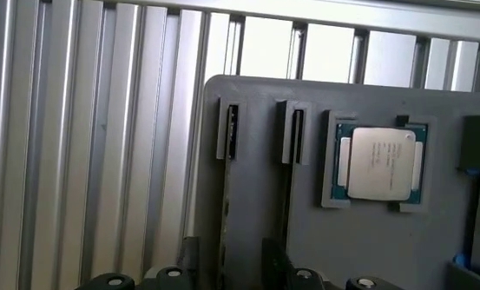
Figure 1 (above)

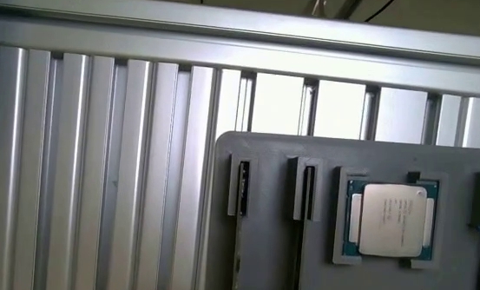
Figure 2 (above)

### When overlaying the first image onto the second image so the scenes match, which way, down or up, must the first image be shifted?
Down.

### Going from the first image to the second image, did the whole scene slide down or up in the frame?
Down.

